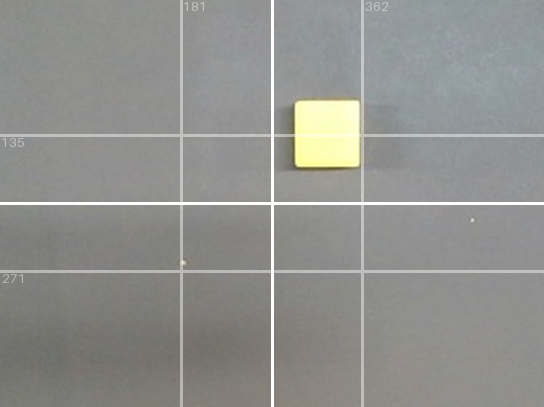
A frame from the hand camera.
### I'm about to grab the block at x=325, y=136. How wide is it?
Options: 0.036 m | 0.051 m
0.051 m

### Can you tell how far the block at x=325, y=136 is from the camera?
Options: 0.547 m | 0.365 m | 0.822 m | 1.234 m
0.547 m

